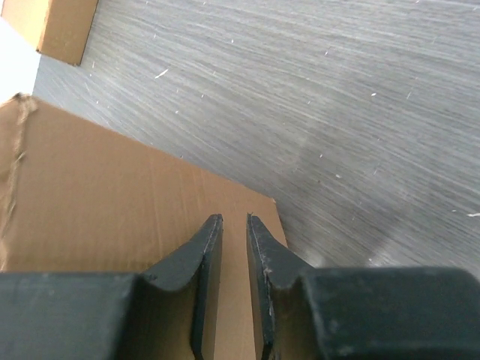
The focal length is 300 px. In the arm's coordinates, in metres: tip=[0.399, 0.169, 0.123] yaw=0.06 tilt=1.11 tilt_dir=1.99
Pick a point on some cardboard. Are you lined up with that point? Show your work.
Cardboard: pixel (103, 202)
Where the gripper would land if lowered straight down: (312, 218)
Error right in the image ≈ -0.021 m
Error up in the image ≈ 0.006 m
Image right, in the arm's axes = (cos(yaw), sin(yaw)) = (cos(0.06), sin(0.06)) = (0.998, 0.060)
Image up, in the arm's axes = (-sin(yaw), cos(yaw)) = (-0.060, 0.998)
Move = error right × image right + error up × image up = -0.021 × (0.998, 0.060) + 0.006 × (-0.060, 0.998) = (-0.021, 0.005) m
New position = tip + move = (0.399, 0.169) + (-0.021, 0.005) = (0.378, 0.174) m
Distance to move = √((-0.021)² + 0.005²) = 0.022 m
Lined up (within 0.02 m)? 0.022 ≥ 0.02, so no
